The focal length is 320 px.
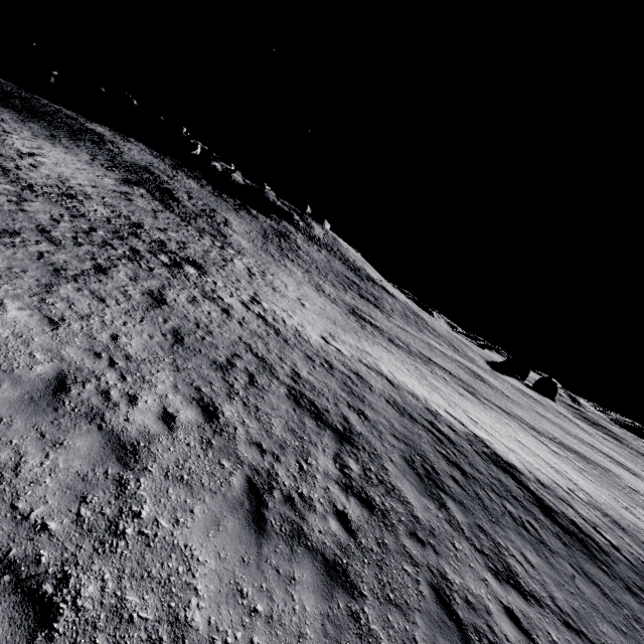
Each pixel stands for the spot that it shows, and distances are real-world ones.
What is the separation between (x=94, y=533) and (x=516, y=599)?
8.66m

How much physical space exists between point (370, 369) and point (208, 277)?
10.5 meters

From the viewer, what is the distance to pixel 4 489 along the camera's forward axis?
159 inches

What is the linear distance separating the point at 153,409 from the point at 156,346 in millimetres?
2606

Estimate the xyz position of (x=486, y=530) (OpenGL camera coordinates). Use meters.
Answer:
(4.62, -5.86, -9.04)

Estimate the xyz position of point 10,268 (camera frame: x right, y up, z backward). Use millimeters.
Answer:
(-8078, 1396, -8352)

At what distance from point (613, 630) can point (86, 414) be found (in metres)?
13.1

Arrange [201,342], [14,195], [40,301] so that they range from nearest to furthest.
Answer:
[40,301] → [201,342] → [14,195]

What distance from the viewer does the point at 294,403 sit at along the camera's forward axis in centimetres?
975

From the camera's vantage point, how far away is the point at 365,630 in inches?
192

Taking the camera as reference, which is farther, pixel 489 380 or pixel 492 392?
pixel 489 380

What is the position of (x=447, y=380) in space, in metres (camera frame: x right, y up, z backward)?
(10.98, -5.16, -28.23)

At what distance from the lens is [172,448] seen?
5895 mm

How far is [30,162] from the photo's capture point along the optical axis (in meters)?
21.5

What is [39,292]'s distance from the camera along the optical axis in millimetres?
8023

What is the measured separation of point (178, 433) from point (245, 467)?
147 cm

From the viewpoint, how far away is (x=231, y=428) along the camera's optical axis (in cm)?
726

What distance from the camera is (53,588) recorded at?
3508mm

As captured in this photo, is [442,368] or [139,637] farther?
[442,368]

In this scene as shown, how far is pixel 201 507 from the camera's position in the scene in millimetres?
5188

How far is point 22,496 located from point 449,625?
701 cm

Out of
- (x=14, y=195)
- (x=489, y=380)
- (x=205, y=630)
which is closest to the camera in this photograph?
(x=205, y=630)

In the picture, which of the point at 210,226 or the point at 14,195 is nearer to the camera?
the point at 14,195
